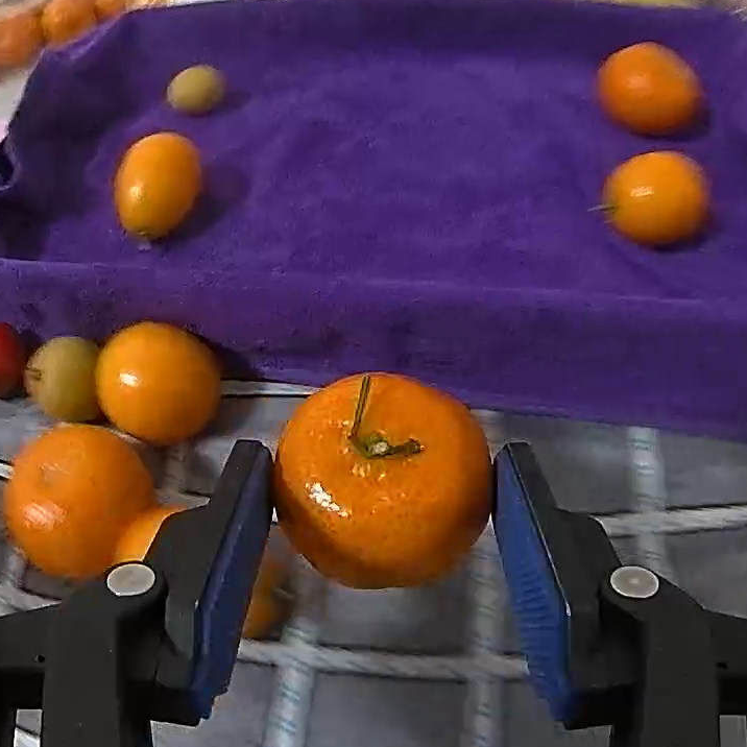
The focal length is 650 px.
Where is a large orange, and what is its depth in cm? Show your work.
Position in the image: (384, 468)
Opposite edges: (274, 480), (489, 480)
Apparent size = 489 - 274 = 215 px
Physical size ~ 3.6 cm
Depth = focal length * physical size / apparent size = 650 * 3.6 / 215 = 10.9 cm
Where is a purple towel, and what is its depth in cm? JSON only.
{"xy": [408, 158], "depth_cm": 25.1}
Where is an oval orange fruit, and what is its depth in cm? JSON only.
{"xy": [645, 87], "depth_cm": 23.7}
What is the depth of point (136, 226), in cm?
21.7
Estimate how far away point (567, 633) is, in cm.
6.7
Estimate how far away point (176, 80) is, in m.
0.28
